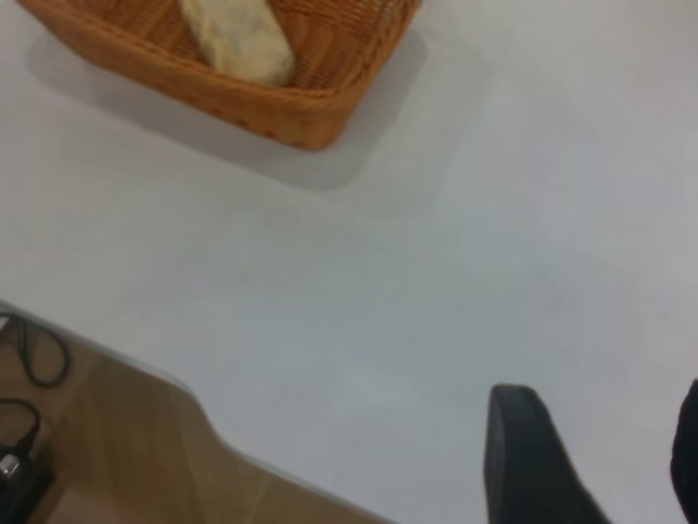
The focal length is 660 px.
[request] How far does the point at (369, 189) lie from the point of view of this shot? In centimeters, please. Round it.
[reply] Approximately 51 cm.
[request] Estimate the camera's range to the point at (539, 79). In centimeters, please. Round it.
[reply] I'd estimate 58 cm.
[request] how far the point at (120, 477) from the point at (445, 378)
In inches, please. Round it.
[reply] It's about 40 in.
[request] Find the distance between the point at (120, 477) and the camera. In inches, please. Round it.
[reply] Approximately 50 in.
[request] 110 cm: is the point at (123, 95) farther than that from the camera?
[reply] No.
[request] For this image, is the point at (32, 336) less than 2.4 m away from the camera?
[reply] Yes.
